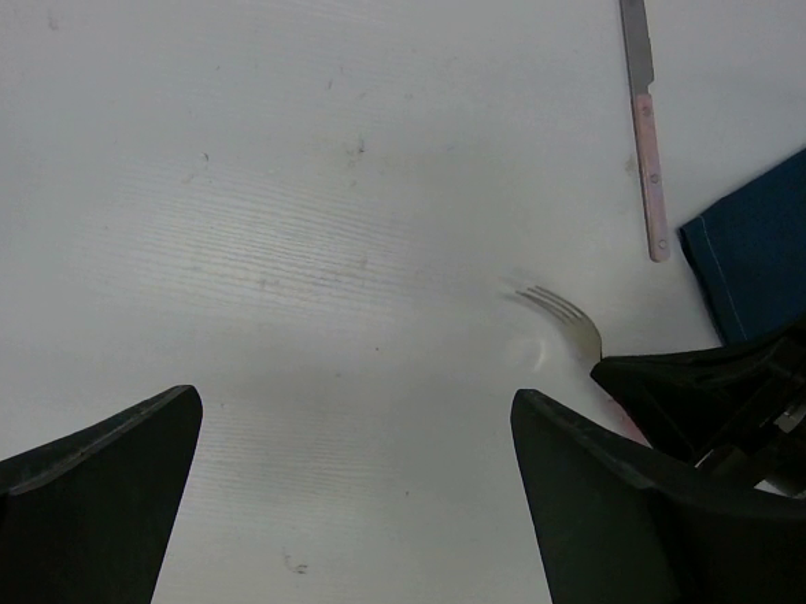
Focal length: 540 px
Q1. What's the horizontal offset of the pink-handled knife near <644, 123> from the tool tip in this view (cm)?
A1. right 18.9 cm

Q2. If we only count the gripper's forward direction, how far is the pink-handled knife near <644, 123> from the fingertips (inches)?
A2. approximately 10.4 in

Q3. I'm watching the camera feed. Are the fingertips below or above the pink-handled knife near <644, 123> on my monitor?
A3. below

